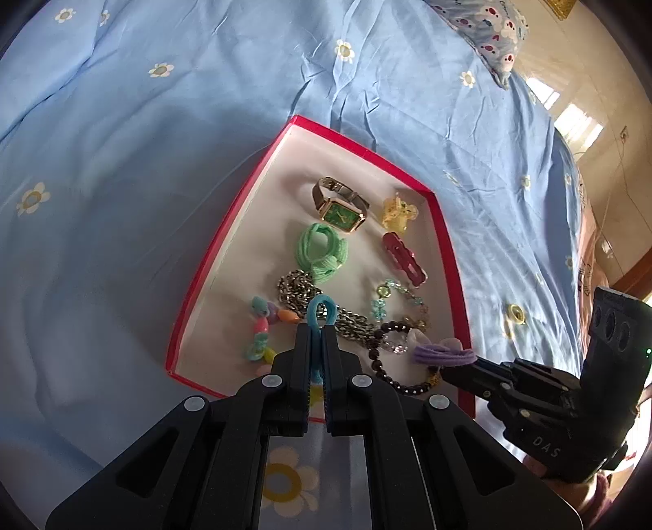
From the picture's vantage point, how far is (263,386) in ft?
0.246

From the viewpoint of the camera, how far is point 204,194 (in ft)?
0.593

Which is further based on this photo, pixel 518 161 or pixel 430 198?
pixel 518 161

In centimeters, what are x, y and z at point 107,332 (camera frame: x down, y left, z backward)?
(3.8, 12.1, -10.7)

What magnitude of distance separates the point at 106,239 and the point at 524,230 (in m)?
0.821

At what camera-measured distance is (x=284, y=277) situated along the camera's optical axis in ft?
0.538

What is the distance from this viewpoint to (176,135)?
214 millimetres

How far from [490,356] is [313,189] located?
25.3 centimetres

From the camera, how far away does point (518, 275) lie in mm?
333

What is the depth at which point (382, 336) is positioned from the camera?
16.9 cm

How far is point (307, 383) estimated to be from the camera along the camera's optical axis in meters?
0.078

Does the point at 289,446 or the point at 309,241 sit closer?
the point at 289,446

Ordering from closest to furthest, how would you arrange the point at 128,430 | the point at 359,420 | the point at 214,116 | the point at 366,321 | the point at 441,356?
the point at 359,420, the point at 128,430, the point at 441,356, the point at 366,321, the point at 214,116

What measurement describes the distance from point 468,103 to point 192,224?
62.7 centimetres

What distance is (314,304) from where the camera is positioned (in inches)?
5.03

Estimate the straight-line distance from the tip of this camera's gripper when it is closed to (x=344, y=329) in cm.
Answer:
4.1

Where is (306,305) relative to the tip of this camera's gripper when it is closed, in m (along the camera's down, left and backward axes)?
(-0.011, 0.005, -0.029)

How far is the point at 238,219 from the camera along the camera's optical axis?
17.4cm

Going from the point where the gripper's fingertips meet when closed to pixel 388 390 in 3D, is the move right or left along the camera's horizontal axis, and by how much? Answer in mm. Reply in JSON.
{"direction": "right", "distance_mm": 24}

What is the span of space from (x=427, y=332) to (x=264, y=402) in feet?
0.554

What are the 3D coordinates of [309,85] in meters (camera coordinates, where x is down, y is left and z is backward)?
(-0.312, 0.009, -0.348)

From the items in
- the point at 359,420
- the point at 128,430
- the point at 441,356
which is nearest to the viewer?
the point at 359,420

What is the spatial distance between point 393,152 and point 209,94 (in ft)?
0.976

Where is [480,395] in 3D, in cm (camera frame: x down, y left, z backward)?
(8.0, -10.4, -11.8)

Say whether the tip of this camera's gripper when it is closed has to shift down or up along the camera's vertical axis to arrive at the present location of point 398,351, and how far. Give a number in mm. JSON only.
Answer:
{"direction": "down", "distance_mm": 27}

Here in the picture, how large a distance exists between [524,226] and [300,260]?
0.691 m
